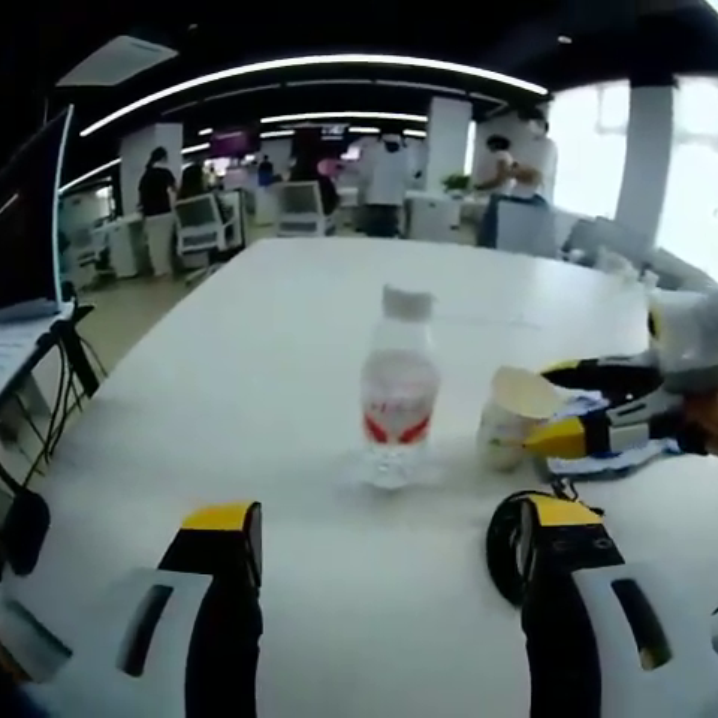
<question>What gripper opening do I need for the bottle, in cm? Format: JSON</question>
<answer>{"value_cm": 5.3}</answer>
<question>Need depth of the bottle from the camera. Answer in cm. Format: JSON</question>
<answer>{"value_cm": 20.4}</answer>
<question>How far is the cup at column 518, row 415 from the bottle at column 394, row 392, in cm? Format: JSON</question>
<answer>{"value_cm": 11.4}</answer>
